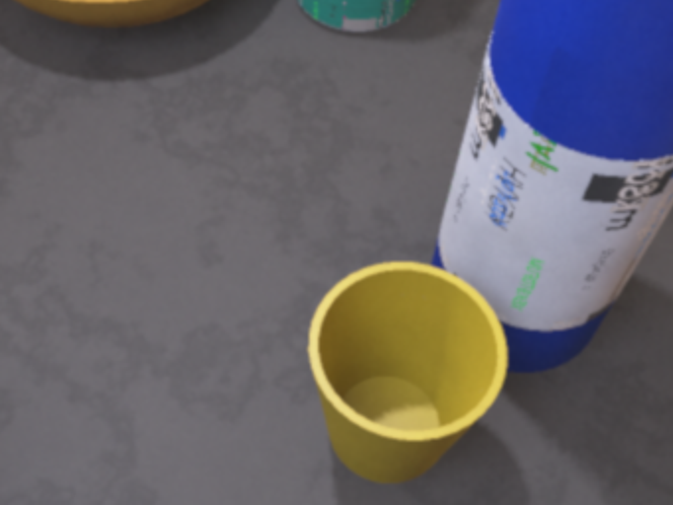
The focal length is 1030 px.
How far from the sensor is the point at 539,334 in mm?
409

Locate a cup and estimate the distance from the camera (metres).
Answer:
(403, 367), 0.424 metres

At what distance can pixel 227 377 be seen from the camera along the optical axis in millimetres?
430

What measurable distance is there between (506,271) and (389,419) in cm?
8.4

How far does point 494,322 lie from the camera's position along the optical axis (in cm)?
36.6

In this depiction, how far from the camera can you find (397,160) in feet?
1.620

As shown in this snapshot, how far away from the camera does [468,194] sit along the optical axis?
14.60 inches

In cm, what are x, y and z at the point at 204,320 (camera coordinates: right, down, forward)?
(-5.7, 3.0, 44.4)

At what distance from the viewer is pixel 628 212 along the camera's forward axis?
0.336 meters

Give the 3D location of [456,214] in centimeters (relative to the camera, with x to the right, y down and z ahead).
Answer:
(4.5, -1.4, 38.8)

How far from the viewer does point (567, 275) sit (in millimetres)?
369

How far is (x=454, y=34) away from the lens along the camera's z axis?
538 millimetres
